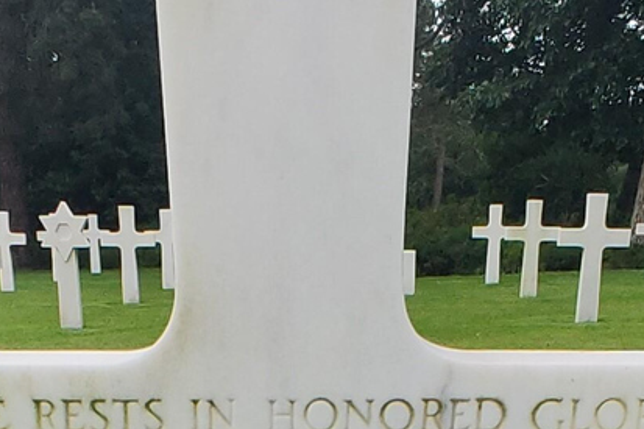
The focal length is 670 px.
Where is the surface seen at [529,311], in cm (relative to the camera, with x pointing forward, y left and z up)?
(670, -203, -93)

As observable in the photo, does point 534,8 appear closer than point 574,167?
Yes

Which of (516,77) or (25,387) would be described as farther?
(516,77)

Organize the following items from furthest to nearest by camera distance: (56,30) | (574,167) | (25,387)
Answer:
(574,167)
(56,30)
(25,387)

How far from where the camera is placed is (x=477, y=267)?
1131cm

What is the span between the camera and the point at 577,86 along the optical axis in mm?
11899

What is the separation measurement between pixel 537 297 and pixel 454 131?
9.72 meters

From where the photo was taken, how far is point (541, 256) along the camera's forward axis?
10834 mm

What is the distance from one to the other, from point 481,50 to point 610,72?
2.52 metres

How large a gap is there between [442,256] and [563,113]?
372 centimetres

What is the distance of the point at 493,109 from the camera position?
1270 cm

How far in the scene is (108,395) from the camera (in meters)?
1.73

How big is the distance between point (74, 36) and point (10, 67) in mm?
1617

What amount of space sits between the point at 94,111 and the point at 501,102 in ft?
24.7

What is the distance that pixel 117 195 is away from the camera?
14.1 meters

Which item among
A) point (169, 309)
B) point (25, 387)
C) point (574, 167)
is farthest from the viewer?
point (574, 167)

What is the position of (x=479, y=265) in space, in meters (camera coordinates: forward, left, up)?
(11.32, -2.63, -0.84)

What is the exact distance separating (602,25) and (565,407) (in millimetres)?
12028

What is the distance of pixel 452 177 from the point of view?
20618 mm

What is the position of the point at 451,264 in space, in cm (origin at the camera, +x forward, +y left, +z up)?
(1133, -216, -81)

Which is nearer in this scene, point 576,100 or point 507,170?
point 576,100

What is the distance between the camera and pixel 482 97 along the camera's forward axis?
12226mm

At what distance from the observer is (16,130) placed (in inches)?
484
